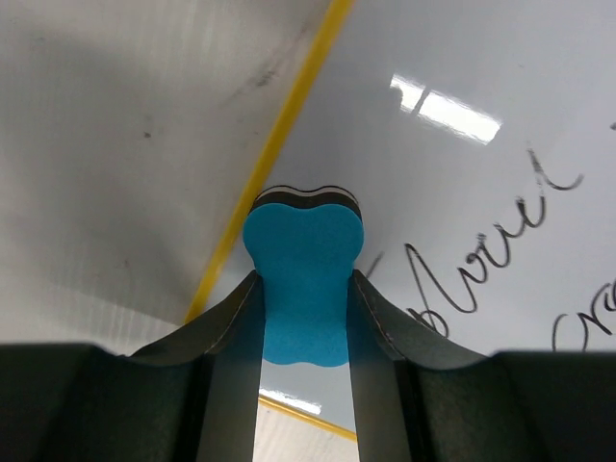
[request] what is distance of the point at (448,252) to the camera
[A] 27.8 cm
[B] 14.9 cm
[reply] B
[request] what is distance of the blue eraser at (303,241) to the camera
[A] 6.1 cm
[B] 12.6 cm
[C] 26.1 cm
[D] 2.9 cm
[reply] B
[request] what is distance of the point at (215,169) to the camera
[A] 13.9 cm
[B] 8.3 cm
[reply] A
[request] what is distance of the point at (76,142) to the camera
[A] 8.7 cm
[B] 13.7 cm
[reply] B
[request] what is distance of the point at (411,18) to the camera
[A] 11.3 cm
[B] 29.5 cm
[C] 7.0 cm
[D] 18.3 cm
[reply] A
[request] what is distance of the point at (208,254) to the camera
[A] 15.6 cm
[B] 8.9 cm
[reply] A
